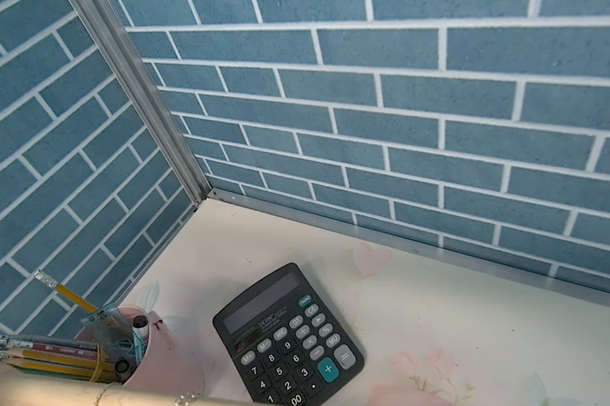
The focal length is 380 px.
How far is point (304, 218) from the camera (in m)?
0.59
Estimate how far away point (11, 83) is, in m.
0.45
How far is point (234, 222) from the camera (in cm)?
60.3
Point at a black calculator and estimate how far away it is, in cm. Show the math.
Location: (297, 359)
Edges: (248, 288), (324, 401)
Apparent size = sqrt((324 - 248)^2 + (401 - 288)^2) = 136 px
True size: about 14.6 cm
Distance = focal length * true size / apparent size = 380 * 14.6 / 136 = 40.8 cm
